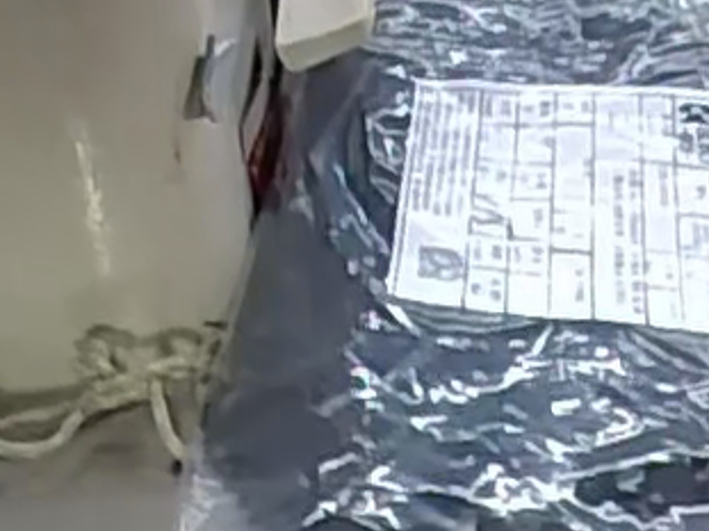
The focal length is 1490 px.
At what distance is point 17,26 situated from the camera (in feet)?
1.009

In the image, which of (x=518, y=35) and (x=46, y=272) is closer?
(x=46, y=272)

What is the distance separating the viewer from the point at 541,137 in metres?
0.397

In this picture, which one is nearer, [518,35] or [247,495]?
[247,495]

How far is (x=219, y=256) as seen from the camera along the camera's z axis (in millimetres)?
365

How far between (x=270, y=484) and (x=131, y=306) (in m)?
0.066

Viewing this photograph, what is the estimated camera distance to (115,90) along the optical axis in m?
0.324

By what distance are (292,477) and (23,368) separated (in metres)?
0.084

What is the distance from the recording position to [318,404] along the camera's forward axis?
0.329 m

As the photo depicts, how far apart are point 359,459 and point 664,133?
13.5cm

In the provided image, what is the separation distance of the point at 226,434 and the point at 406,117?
114 mm

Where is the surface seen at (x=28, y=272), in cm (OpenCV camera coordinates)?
(-7.6, 0.2, 34.7)

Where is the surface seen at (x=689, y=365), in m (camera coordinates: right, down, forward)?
(0.075, 0.023, 0.336)

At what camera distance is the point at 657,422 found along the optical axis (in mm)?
325

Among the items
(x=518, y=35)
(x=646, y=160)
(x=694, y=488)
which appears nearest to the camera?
(x=694, y=488)

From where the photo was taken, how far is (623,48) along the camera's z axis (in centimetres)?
41.8

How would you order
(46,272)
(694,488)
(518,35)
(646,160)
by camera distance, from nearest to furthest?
1. (694,488)
2. (46,272)
3. (646,160)
4. (518,35)

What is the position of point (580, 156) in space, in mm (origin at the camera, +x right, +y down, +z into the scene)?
(59, -29, 390)

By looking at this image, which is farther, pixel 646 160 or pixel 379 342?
pixel 646 160

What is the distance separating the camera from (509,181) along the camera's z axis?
0.382 meters

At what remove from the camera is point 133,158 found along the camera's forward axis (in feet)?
1.102
